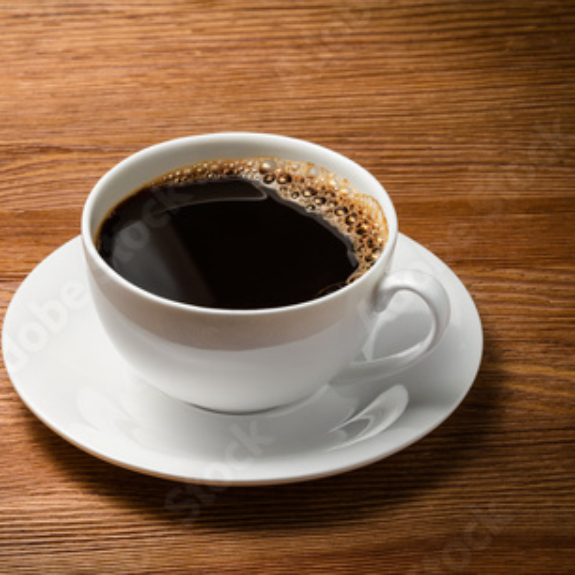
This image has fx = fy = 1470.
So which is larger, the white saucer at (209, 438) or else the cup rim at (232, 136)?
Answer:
The white saucer
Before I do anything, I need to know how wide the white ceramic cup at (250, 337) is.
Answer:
10.4 cm
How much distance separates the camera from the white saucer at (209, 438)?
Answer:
43.9 cm
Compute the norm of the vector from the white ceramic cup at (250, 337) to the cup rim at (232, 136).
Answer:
9.4 cm
